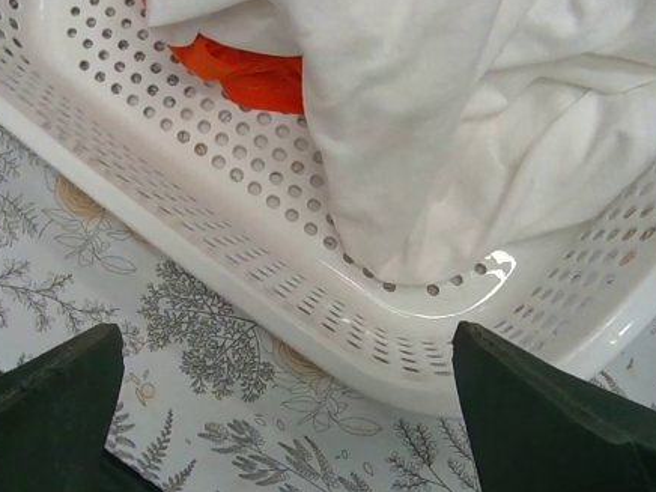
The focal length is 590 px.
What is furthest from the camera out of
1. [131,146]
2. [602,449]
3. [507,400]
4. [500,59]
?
[131,146]

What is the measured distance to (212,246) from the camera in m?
0.234

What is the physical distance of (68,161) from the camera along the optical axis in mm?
224

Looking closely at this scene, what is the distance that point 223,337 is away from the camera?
29.9 centimetres

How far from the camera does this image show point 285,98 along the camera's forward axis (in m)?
0.295

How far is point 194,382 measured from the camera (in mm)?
298

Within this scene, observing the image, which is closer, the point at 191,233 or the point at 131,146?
the point at 191,233

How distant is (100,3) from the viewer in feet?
1.046

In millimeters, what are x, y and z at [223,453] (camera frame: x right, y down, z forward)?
(-53, 105, 293)

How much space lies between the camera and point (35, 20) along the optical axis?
0.316m

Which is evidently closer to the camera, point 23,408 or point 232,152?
point 23,408

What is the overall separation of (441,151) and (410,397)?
105mm

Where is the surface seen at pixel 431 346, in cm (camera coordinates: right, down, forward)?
(4.5, 4.5, 26.4)

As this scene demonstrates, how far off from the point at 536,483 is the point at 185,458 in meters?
0.233

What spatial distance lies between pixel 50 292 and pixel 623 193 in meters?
0.286

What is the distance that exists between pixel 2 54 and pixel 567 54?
0.262m

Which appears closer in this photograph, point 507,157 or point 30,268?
point 507,157

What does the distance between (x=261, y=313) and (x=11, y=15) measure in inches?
8.91

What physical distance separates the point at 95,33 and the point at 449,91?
20.0 cm

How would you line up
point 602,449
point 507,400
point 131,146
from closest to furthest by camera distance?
1. point 602,449
2. point 507,400
3. point 131,146

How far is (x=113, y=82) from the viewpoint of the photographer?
31.4 cm

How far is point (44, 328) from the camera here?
1.012 ft

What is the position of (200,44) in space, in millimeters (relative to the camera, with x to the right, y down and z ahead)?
(-58, -91, 266)
